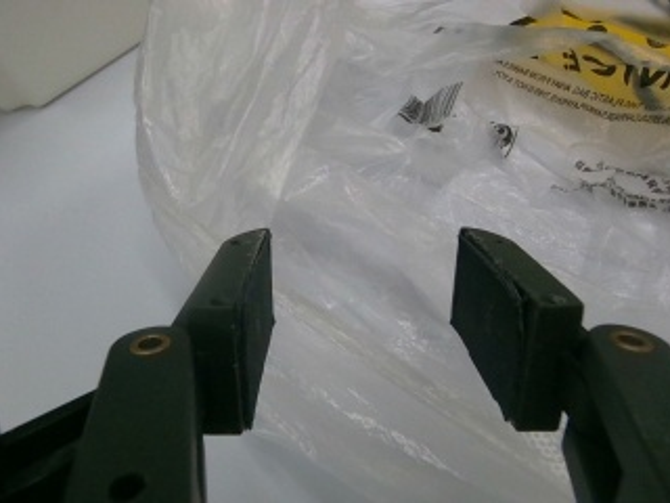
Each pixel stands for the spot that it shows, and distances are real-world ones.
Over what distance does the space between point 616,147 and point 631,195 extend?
0.069 ft

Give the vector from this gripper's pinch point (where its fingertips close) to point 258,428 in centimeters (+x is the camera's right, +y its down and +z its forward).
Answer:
(-3.6, 5.6, 4.7)

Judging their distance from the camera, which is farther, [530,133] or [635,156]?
[530,133]

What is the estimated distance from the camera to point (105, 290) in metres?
0.202

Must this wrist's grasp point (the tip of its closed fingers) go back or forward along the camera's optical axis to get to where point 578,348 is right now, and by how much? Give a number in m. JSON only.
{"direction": "back", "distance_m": 0.042}

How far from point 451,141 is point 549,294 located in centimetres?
15.1

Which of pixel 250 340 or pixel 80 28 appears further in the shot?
pixel 80 28

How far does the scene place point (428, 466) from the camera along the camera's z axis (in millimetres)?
144

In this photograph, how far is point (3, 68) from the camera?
253mm

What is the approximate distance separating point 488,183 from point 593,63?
0.223ft

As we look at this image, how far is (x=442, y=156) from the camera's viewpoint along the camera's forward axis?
209 mm

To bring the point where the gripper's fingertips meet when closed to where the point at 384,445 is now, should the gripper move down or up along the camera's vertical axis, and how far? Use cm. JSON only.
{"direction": "down", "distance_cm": 5.7}

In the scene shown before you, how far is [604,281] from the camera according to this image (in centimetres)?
16.8

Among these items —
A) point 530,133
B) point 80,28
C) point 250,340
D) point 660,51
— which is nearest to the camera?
point 250,340

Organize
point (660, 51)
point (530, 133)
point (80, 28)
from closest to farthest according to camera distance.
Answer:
point (660, 51) → point (530, 133) → point (80, 28)

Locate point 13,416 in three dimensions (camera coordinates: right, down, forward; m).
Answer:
(-0.125, 0.064, 0.176)

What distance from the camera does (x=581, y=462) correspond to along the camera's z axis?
6.6 centimetres

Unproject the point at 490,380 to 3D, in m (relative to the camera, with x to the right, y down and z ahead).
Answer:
(0.029, 0.024, 0.085)

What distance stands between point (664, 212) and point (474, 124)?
8.6 cm

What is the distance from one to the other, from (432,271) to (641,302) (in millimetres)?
75

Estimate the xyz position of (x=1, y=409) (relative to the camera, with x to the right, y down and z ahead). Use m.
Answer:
(-0.131, 0.062, 0.179)

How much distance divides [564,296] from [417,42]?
19.8 centimetres

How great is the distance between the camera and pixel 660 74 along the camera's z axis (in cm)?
17.7

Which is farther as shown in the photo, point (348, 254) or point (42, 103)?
point (42, 103)

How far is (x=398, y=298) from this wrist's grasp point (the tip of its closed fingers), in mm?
68

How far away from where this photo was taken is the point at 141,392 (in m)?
0.059

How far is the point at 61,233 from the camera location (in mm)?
224
